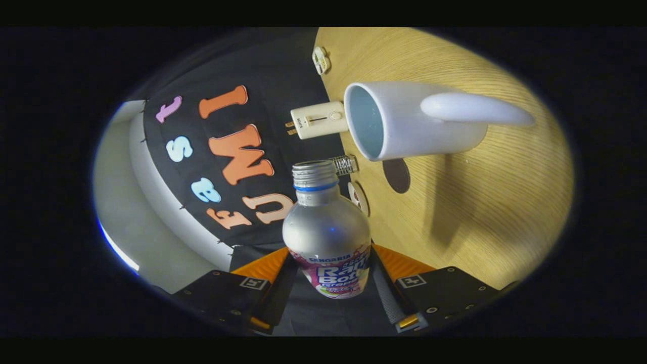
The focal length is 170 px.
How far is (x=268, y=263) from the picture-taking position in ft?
0.34

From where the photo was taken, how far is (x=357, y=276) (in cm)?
11.4

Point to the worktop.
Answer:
(485, 212)

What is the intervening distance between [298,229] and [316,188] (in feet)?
0.10

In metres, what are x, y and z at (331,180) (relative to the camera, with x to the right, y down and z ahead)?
(0.003, -0.006, 0.101)

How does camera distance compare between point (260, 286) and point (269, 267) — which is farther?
point (269, 267)

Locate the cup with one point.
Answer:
(404, 122)

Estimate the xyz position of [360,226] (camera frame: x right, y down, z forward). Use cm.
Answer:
(2.2, 2.8, 10.5)

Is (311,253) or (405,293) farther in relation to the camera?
(311,253)

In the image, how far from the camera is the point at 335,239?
0.10 m

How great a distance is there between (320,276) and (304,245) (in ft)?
0.12

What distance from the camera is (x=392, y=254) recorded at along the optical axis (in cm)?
11.0

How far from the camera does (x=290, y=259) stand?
0.12 m

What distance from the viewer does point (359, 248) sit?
10.3 cm

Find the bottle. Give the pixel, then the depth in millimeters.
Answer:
(325,237), 96 millimeters

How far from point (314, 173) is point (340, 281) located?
0.314 feet

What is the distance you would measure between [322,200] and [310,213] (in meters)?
0.01

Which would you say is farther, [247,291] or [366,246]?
[366,246]

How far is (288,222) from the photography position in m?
0.11

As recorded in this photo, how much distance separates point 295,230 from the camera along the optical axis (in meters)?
0.10
